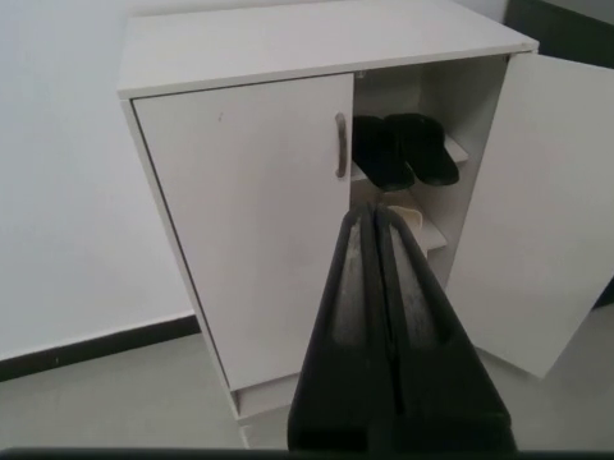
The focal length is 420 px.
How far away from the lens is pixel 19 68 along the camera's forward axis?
615mm

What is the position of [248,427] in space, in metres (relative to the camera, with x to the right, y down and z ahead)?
(-0.122, 0.416, 0.893)

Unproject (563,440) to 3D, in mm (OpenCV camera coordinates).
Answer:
(537, 441, 835)

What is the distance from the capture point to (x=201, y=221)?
1.696ft

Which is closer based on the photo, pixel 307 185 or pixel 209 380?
pixel 307 185

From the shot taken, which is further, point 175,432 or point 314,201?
point 175,432

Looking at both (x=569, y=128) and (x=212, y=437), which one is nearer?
(x=569, y=128)

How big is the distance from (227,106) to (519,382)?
89.8 cm

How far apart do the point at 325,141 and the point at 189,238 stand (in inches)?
7.97

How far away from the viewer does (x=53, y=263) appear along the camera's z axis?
834 millimetres

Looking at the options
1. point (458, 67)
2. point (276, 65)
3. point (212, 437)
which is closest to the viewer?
point (276, 65)

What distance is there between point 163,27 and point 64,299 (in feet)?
2.02

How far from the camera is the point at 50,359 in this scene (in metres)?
0.98

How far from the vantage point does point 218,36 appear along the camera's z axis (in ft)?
1.66

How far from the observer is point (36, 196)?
740mm

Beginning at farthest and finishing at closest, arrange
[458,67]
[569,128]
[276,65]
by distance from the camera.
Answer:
[458,67] → [569,128] → [276,65]

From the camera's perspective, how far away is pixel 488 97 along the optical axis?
57.6cm

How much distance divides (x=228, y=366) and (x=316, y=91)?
0.49m

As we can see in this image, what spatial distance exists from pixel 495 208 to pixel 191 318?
2.382 ft

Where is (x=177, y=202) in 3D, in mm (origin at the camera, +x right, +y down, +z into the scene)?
(-146, -31, 490)

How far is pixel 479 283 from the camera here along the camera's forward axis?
29.05 inches

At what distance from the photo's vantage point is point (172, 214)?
1.633 feet

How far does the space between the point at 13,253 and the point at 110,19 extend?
1.526 feet
